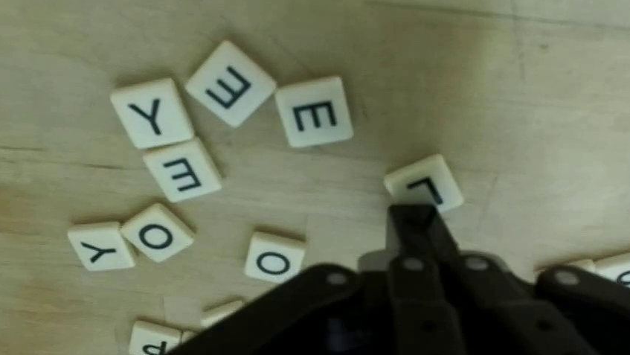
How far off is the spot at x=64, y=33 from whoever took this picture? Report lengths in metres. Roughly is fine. 0.15m
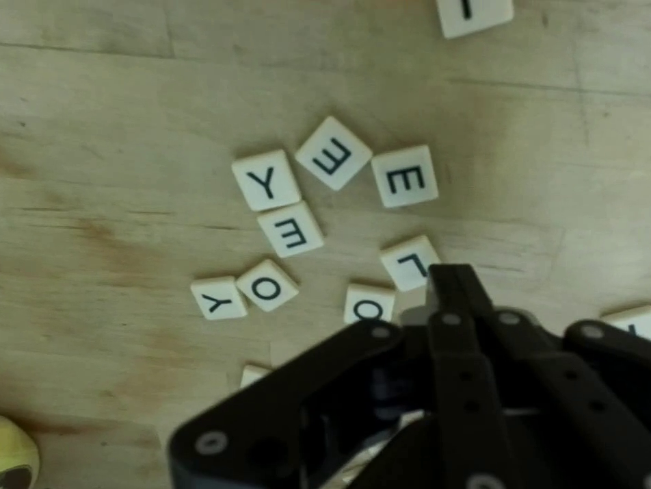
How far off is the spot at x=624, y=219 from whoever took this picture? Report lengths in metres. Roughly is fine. 0.16m
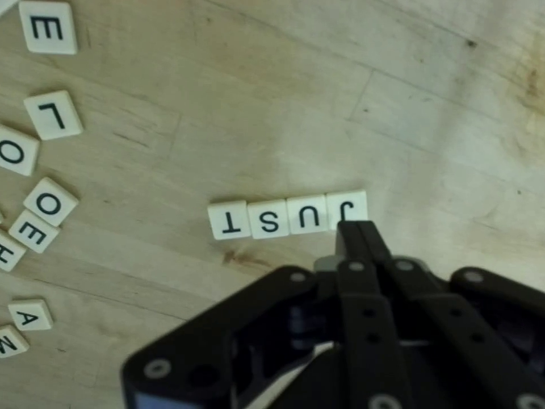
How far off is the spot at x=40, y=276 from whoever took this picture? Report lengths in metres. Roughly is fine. 0.22m
